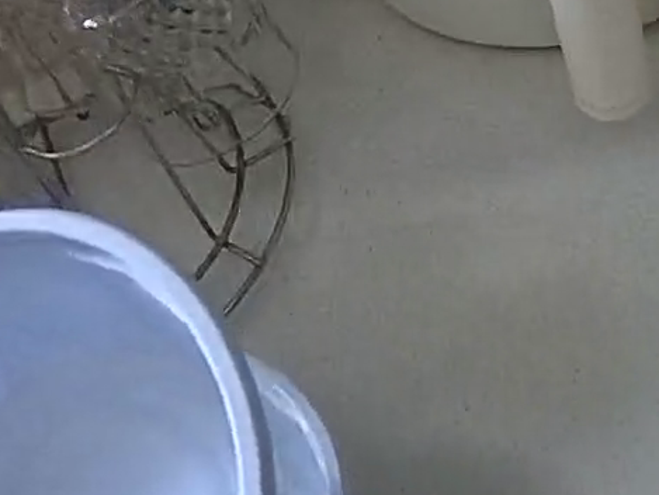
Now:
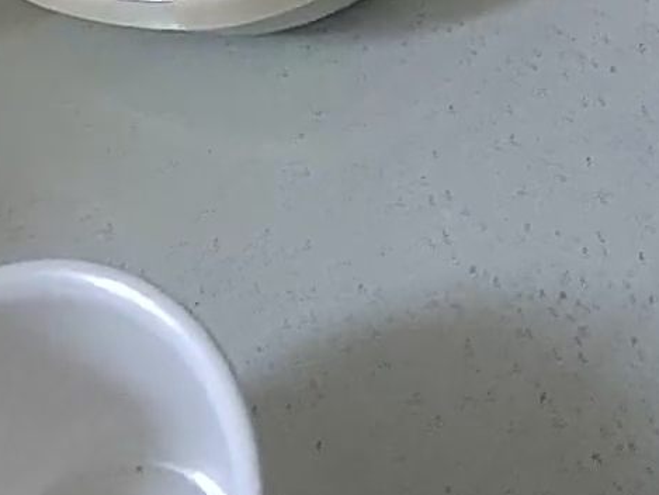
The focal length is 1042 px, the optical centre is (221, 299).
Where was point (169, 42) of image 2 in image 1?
out of view
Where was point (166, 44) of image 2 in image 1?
out of view
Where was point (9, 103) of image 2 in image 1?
out of view
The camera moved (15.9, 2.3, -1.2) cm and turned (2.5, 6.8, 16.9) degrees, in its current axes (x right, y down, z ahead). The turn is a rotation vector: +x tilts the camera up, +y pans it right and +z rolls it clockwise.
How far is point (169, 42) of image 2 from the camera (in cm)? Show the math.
Match in image 1: out of view, so can't triangulate
Depth by eye ~ 29.7 cm
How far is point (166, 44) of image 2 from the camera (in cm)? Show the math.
Match in image 1: out of view, so can't triangulate
Depth by eye ~ 29.7 cm
